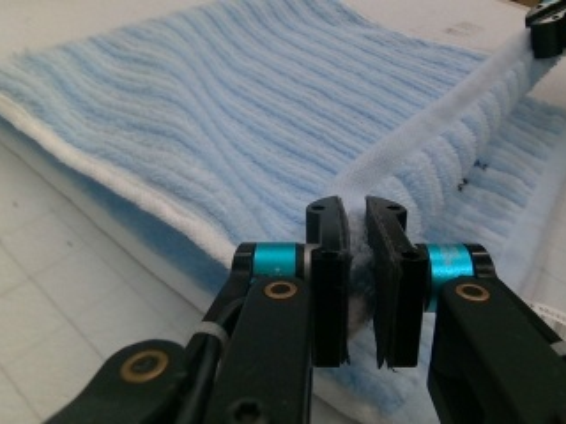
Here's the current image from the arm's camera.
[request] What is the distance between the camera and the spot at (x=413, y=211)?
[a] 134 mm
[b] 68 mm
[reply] [a]
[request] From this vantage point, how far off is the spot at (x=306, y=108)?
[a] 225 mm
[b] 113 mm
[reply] [a]
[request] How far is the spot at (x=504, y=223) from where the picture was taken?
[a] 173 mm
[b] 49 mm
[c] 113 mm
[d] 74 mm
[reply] [a]
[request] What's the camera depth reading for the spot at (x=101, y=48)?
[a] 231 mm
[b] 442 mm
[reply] [a]
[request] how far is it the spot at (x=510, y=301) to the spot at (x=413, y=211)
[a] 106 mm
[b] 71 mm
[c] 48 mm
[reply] [b]
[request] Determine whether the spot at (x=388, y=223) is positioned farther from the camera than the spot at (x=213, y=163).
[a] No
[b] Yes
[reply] [a]
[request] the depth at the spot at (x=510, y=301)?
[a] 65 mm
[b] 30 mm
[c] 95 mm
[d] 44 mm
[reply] [a]
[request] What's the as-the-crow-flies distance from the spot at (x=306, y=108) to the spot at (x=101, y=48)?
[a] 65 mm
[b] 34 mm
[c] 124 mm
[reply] [c]
